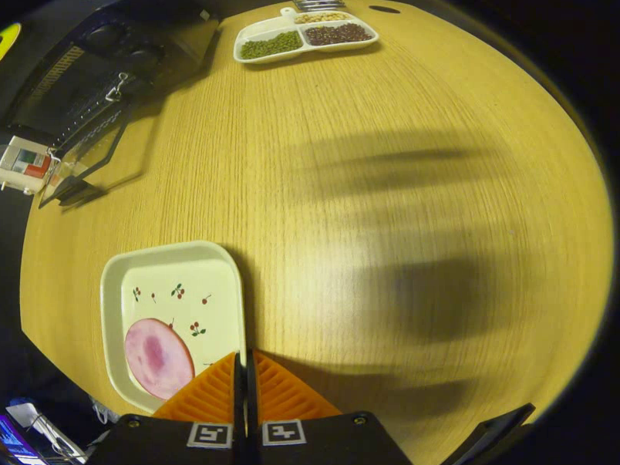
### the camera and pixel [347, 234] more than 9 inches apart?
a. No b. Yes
a.

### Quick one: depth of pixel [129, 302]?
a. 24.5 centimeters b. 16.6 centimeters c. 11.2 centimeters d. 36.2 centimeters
b.

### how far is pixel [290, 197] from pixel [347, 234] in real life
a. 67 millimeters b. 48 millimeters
b.

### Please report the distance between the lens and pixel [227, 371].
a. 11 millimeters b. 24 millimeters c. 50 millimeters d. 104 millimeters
d.

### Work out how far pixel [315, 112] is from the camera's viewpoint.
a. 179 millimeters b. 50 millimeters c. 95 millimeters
a.

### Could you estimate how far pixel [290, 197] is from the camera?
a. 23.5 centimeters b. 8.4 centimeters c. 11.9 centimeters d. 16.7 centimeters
d.

